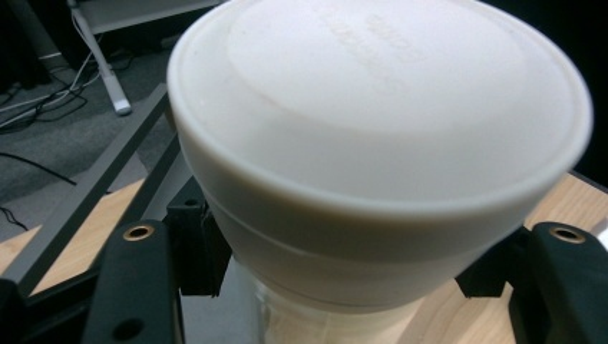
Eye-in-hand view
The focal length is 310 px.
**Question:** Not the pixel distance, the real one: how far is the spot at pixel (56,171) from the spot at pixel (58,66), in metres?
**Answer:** approximately 0.86m

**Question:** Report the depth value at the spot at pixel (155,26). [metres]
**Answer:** approximately 1.88m

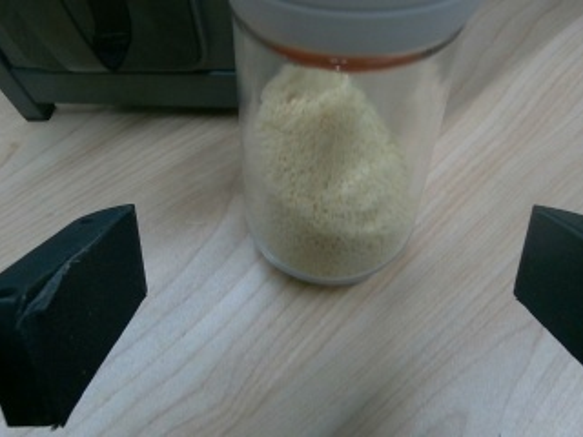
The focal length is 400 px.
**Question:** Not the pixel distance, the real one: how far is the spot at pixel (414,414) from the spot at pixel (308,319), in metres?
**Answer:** approximately 0.05m

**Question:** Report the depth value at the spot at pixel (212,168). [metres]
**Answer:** approximately 0.18m

